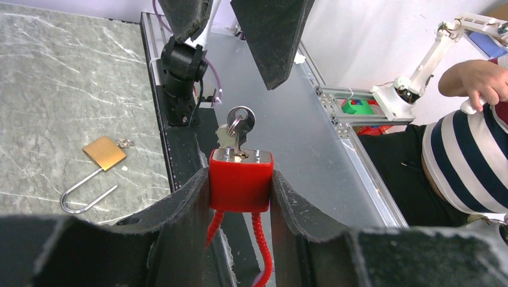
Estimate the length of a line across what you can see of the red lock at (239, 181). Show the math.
Real size ≈ 3.3 cm
Endpoints: (237, 212), (242, 149)
Size in the image = √((242 - 237)² + (212 - 149)²) = 63 px
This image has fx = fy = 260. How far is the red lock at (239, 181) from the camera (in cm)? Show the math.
Depth = focal length · real size / size in the image = 260 · 3.3 / 63 = 13.6 cm
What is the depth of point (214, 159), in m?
0.130
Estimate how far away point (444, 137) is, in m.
0.858
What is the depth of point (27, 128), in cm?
43.9
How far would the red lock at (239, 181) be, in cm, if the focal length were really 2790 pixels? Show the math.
Depth = focal length · real size / size in the image = 2790 · 3.3 / 63 = 146.1 cm
